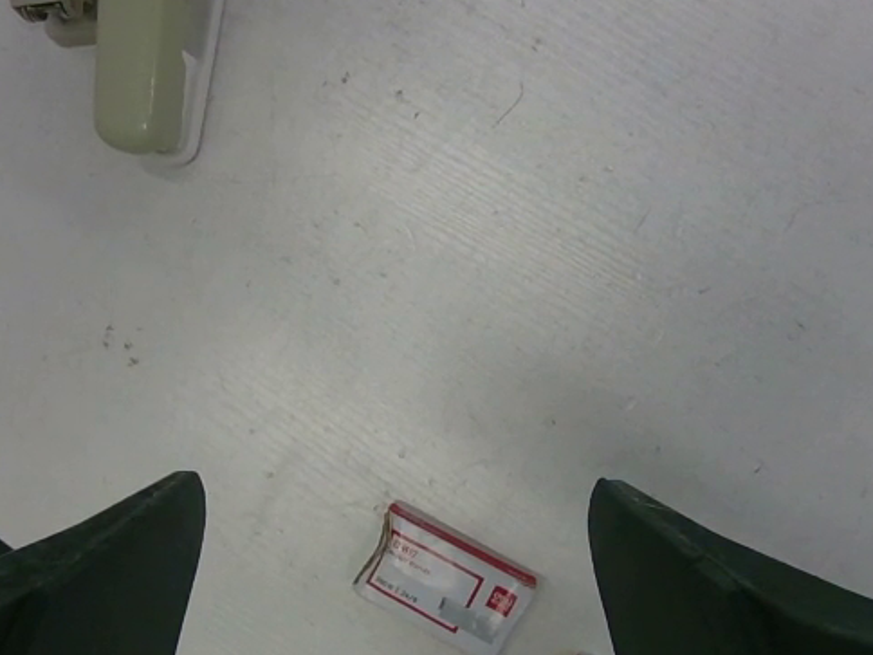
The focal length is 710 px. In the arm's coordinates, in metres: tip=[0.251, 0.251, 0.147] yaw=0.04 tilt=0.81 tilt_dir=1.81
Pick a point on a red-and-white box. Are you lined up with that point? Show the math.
Red-and-white box: at (431, 574)
Where the gripper would land if it went straight down: (472, 420)
Error right in the image ≈ -0.015 m
Error up in the image ≈ -0.062 m
Image right, in the arm's axes = (cos(yaw), sin(yaw)) = (cos(0.04), sin(0.04)) = (0.999, 0.040)
Image up, in the arm's axes = (-sin(yaw), cos(yaw)) = (-0.040, 0.999)
Move = error right · image right + error up · image up = -0.015 · (0.999, 0.040) + (-0.062) · (-0.040, 0.999) = (-0.013, -0.063) m
New position = tip + move = (0.251, 0.251) + (-0.013, -0.063) = (0.238, 0.188) m
Length of the move = √((-0.013)² + (-0.063)²) = 0.064 m
Lined up (within 0.02 m)? 0.064 ≥ 0.02, so no
